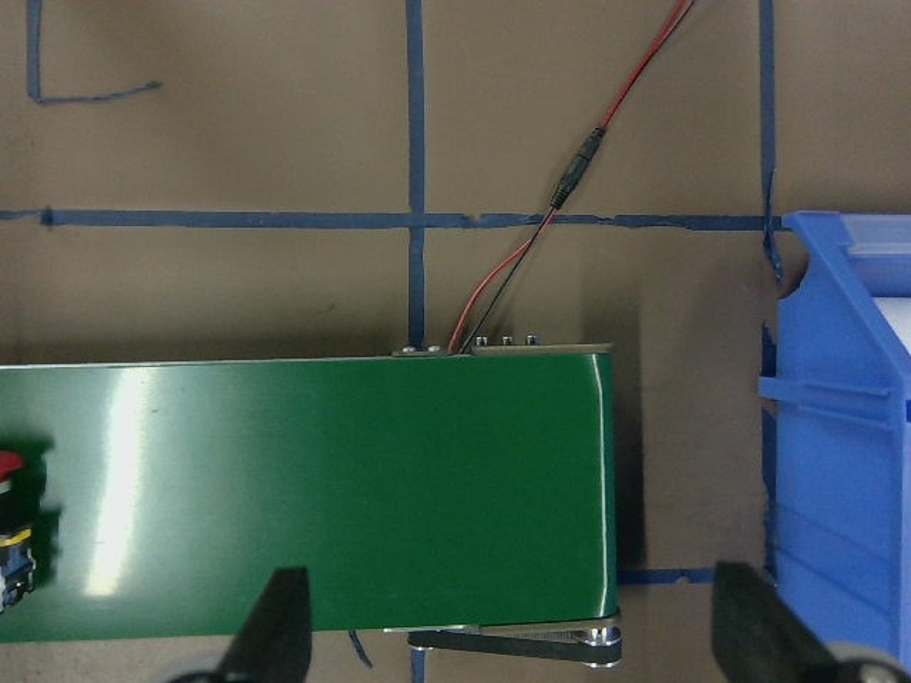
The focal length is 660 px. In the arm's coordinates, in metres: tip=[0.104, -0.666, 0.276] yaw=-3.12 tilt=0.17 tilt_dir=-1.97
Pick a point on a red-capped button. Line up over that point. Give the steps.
Red-capped button: pixel (10, 461)
Going straight down, the gripper lands at: (459, 467)
Gap right in the picture ~ -0.237 m
Gap up in the picture ~ 0.010 m
Picture right, in the arm's axes = (cos(yaw), sin(yaw)) = (cos(-3.12), sin(-3.12)) = (-1.000, -0.022)
Picture up, in the arm's axes = (-sin(yaw), cos(yaw)) = (0.022, -1.000)
Move = gap right * picture right + gap up * picture up = -0.237 * (-1.000, -0.022) + 0.010 * (0.022, -1.000) = (0.237, -0.005) m
New position = tip + move = (0.104, -0.666) + (0.237, -0.005) = (0.341, -0.671) m
Length of the move = sqrt(0.237**2 + (-0.005)**2) = 0.237 m
Lined up before the move (within 0.02 m)? 0.237 >= 0.02, so no
